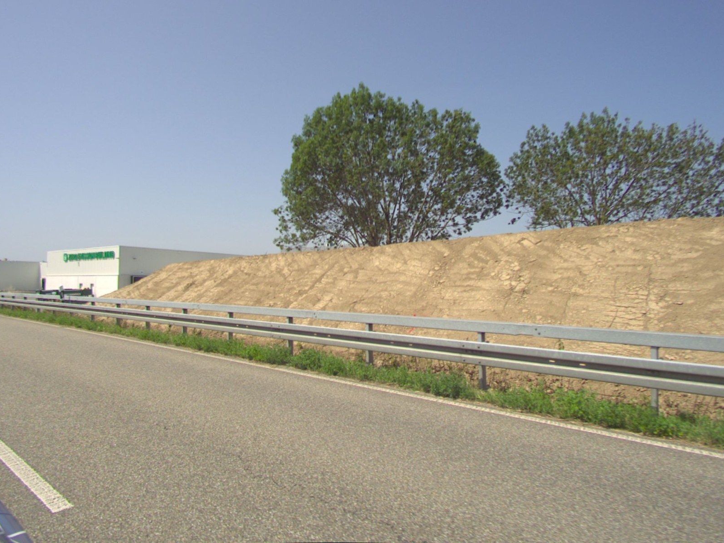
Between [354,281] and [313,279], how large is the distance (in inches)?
65.0

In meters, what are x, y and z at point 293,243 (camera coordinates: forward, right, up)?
(24.87, -3.78, 1.53)

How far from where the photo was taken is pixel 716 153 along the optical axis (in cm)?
1946

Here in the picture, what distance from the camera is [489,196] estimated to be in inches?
1003

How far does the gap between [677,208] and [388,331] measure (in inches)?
608

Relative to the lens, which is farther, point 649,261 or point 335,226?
point 335,226

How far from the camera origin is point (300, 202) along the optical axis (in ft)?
74.4

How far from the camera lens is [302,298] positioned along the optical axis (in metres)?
12.6

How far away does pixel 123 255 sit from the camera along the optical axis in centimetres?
6317

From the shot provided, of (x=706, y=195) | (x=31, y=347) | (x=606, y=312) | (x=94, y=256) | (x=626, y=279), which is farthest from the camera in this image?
(x=94, y=256)

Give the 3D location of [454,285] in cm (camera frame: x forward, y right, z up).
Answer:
(1039, 209, -30)

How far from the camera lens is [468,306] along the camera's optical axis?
940cm

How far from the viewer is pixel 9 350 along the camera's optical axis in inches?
364

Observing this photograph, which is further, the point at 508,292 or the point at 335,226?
the point at 335,226

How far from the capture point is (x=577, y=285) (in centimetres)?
877

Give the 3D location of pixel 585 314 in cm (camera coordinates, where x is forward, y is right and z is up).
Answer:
(799, 384, -73)

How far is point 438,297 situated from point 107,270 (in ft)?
218

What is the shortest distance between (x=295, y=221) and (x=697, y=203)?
1824 centimetres

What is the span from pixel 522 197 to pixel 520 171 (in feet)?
7.75

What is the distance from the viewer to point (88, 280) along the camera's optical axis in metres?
67.0

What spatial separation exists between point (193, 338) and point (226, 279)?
4.51m

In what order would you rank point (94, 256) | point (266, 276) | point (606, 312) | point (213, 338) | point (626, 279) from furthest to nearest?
point (94, 256), point (266, 276), point (213, 338), point (626, 279), point (606, 312)

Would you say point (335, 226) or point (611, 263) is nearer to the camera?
point (611, 263)
